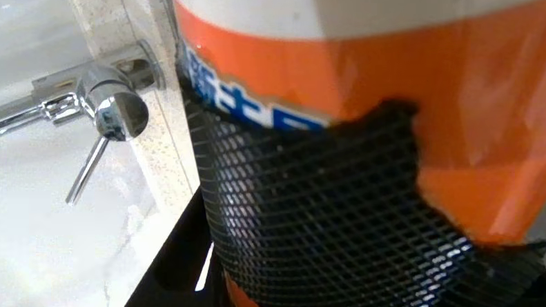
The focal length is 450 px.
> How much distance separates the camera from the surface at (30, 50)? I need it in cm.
44
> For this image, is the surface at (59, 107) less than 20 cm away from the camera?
No.
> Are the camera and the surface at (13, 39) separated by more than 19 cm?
Yes.
